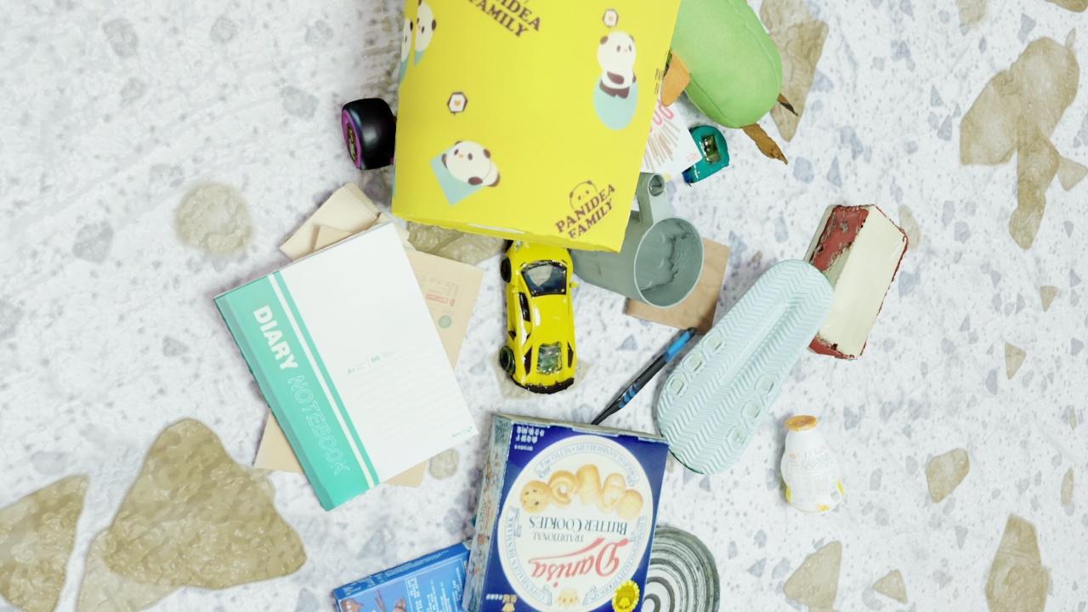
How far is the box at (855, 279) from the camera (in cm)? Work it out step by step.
Edge pixels: (876, 205), (813, 351)
Physical size: about 18.0 cm
Apparent size = sqrt((876 - 813)^2 + (351 - 205)^2) = 159 px
Focal length: about 780 px
Distance = focal length * physical size / apparent size = 780 * 18.0 / 159 = 88.3 cm
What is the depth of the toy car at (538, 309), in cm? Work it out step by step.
Edge pixels: (537, 243), (535, 393)
Physical size: about 14.0 cm
Apparent size = sqrt((537 - 535)^2 + (393 - 243)^2) = 150 px
Distance = focal length * physical size / apparent size = 780 * 14.0 / 150 = 72.8 cm
